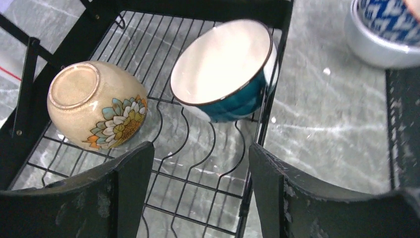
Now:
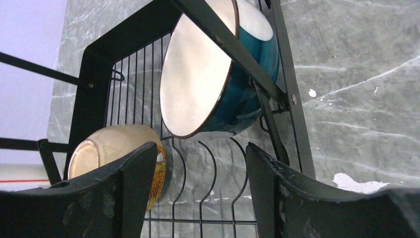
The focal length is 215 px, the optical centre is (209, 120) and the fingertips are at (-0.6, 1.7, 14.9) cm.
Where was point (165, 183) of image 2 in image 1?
[134, 133]
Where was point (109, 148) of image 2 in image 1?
[109, 81]
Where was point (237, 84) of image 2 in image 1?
[247, 91]
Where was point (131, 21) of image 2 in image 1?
out of view
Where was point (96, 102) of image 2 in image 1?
[93, 34]
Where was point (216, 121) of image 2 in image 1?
[217, 106]
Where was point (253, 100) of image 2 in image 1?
[247, 108]
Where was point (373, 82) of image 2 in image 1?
[309, 130]
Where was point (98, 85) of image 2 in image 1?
[102, 20]
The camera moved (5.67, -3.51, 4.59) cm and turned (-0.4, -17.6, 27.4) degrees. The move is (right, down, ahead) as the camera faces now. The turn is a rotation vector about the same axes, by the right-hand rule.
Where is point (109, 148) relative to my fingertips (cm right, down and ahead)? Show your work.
Match in image 1: (109, 81)
Lens distortion: small
Corrected for the turn = (109, 81) rotated by (0.4, 17.6, -27.4) degrees = (173, 114)
Parallax in x = 173 - 109 = 64 px
Pixels from centre = 173 - 209 = -36 px
Depth = (focal length × move right - pixels from centre × move ahead) / parallax = (215 × 5.67 - (-36) × 4.59) / 64 = (1219.05 - (-165.24)) / 64 = 1384.29 / 64 = 21.6 cm
Right of the camera = (x - centre x) × depth / focal length = (109 - 209) × 21.6 / 215 = -10.0 cm
Down from the camera = (y - centre y) × depth / focal length = (148 - 120) × 21.6 / 215 = 2.8 cm
From the fingertips = (right, down, depth) - fingertips = (-10.0, 2.8, 21.6) - (-0.6, 1.7, 14.9) = (-9.4, 1.1, 6.7) cm
Is that point where the fingertips would close? no
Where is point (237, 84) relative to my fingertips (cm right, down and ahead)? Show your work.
Match in image 1: (247, 91)
Lens distortion: small
Corrected for the turn = (247, 91) rotated by (0.4, 17.6, -27.4) degrees = (298, 54)
Parallax in x = 298 - 237 = 61 px
Pixels from centre = 298 - 209 = 89 px
Depth = (focal length × move right - pixels from centre × move ahead) / parallax = (215 × 5.67 - 89 × 4.59) / 61 = (1219.05 - 408.51) / 61 = 810.54 / 61 = 13.3 cm
Right of the camera = (x - centre x) × depth / focal length = (237 - 209) × 13.3 / 215 = 1.7 cm
Down from the camera = (y - centre y) × depth / focal length = (84 - 120) × 13.3 / 215 = -2.2 cm
From the fingertips = (right, down, depth) - fingertips = (1.7, -2.2, 13.3) - (-0.6, 1.7, 14.9) = (2.3, -3.9, -1.6) cm
Is that point where the fingertips would close? no
